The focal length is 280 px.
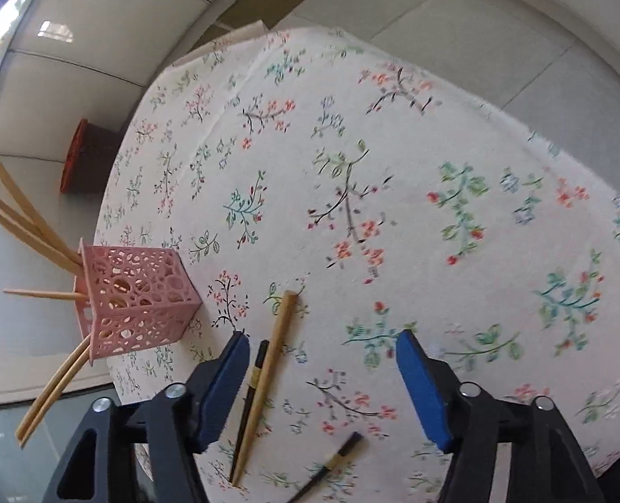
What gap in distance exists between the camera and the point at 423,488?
120mm

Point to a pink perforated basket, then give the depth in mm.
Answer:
(137, 303), 173 mm

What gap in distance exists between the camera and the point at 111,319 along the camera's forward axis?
153 mm

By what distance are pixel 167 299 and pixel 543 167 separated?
0.892ft

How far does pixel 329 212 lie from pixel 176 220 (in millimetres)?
169

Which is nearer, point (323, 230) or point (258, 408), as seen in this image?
point (323, 230)

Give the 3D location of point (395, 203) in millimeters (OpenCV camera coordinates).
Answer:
(46, -27, 144)

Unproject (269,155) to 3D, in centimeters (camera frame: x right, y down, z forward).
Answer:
(-3.0, -7.1, 19.2)

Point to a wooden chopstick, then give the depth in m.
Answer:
(268, 374), 0.182 m

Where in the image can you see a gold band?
[324,468]

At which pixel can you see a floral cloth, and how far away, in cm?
(418, 152), 13.8 cm

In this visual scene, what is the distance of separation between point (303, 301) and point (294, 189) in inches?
2.88

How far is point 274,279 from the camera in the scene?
0.184 m

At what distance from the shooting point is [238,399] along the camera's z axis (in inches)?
7.97

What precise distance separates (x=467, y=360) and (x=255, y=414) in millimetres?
162

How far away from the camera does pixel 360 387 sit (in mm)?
150

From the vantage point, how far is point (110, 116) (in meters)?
0.764

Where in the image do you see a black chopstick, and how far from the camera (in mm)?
(250, 397), 188 mm

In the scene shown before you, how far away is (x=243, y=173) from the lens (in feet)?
0.669

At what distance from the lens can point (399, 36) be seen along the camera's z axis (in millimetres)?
398

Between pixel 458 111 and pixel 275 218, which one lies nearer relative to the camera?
pixel 458 111

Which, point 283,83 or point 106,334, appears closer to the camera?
point 106,334
